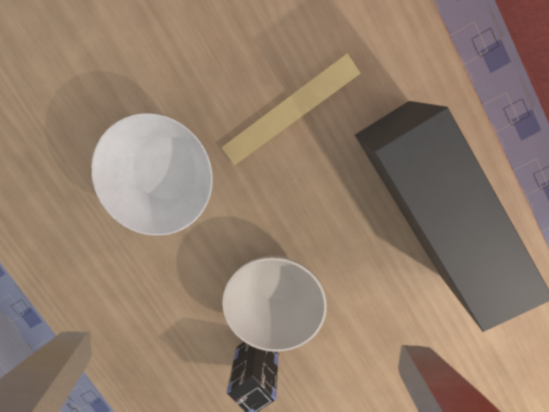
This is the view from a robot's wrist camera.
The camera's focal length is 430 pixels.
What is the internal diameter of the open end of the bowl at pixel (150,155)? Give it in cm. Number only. 11.3
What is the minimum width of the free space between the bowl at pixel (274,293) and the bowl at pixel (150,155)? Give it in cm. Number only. 6.3
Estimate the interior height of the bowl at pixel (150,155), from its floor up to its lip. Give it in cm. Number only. 4.1
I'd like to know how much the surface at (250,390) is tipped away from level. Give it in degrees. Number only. 0
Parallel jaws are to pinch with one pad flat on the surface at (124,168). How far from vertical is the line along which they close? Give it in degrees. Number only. 59
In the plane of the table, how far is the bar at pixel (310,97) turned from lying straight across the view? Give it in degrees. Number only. 36
